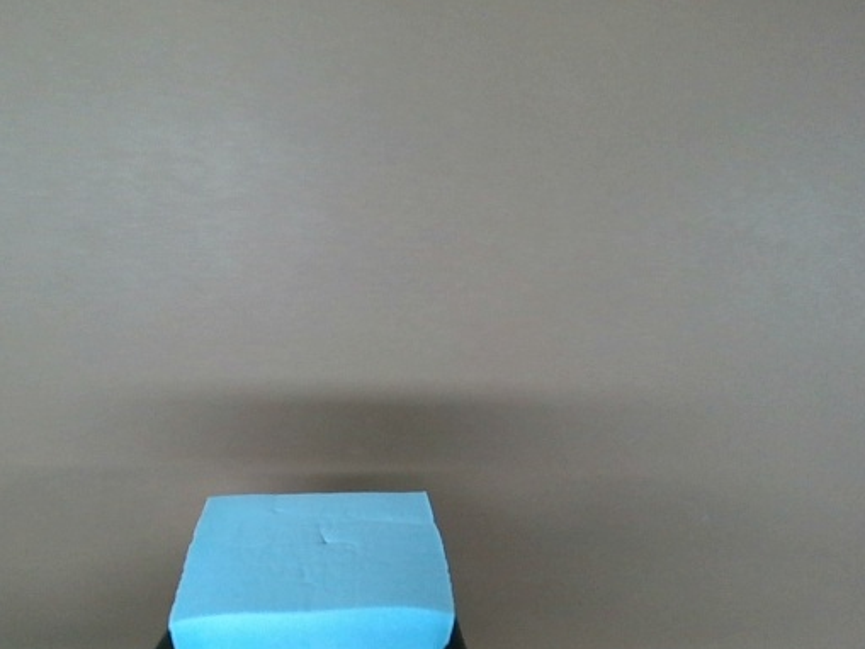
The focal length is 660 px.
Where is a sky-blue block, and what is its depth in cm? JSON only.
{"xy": [311, 614], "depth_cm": 13.7}
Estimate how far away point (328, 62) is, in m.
0.26
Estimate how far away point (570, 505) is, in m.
0.30
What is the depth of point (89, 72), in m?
0.25
